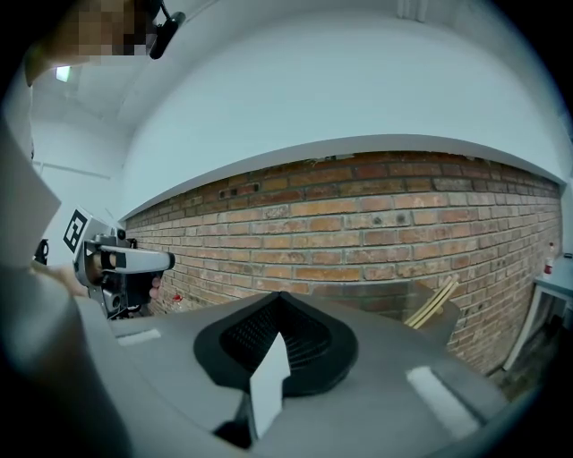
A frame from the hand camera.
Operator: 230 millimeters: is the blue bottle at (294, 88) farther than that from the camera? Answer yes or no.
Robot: Not visible.
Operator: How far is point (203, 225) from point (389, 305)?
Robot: Roughly 901 millimeters.
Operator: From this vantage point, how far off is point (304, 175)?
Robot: Roughly 490 millimeters.
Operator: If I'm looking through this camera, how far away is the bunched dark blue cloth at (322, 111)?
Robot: Not in this picture.
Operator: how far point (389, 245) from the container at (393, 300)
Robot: Roughly 198 millimeters.
